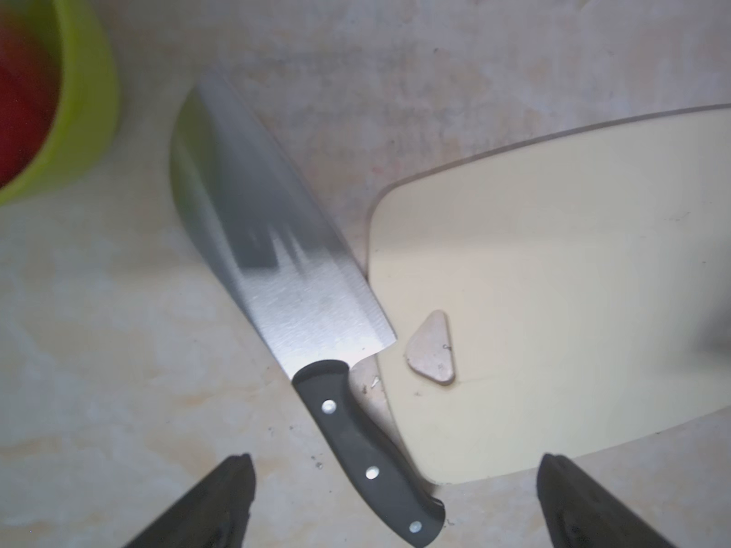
[INFO] the grey blade vertical misalignment, end effector frame: Up by 0.04 meters.
[INFO] lateral correction for the board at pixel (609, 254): Right.
[INFO] the board distance from viewpoint: 0.18 meters.
[INFO] the grey blade L-R distance from jaws: Left by 0.06 meters.
[INFO] wrist cam up-down from the gripper's centerline to the board: Up by 0.02 meters.
